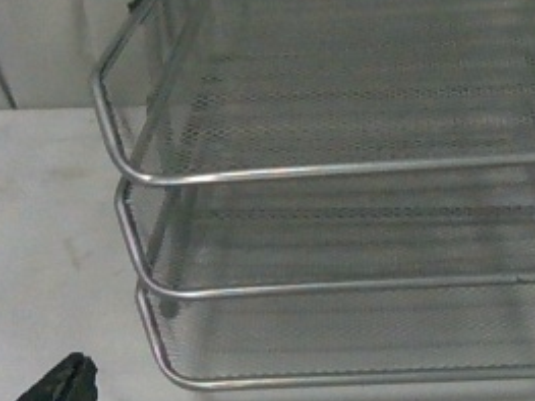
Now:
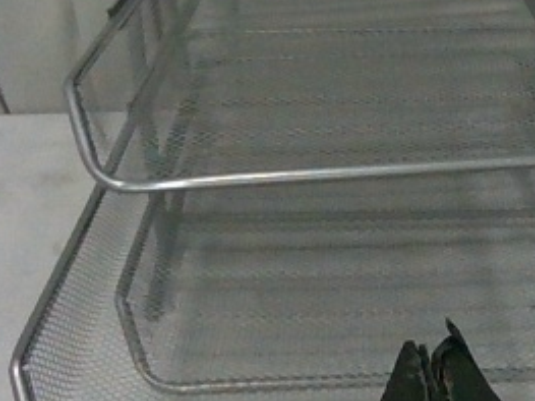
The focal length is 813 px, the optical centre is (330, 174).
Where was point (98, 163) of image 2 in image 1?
[125, 157]
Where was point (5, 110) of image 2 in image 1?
[11, 106]
